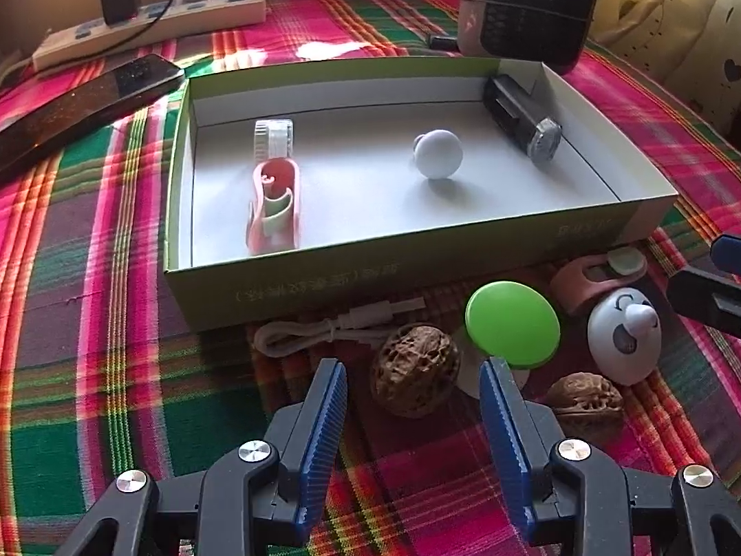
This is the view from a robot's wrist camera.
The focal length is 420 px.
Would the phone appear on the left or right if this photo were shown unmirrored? left
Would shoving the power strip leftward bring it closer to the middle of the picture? no
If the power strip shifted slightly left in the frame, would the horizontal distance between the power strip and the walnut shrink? no
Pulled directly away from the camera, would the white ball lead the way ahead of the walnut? yes
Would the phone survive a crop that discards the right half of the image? yes
